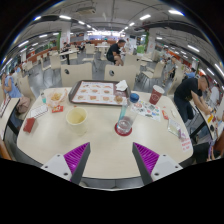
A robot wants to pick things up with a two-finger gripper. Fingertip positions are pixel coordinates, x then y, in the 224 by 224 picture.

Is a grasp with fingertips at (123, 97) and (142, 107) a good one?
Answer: Yes

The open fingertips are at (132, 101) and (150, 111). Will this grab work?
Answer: No

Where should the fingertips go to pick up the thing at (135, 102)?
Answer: [[121, 101], [145, 106]]

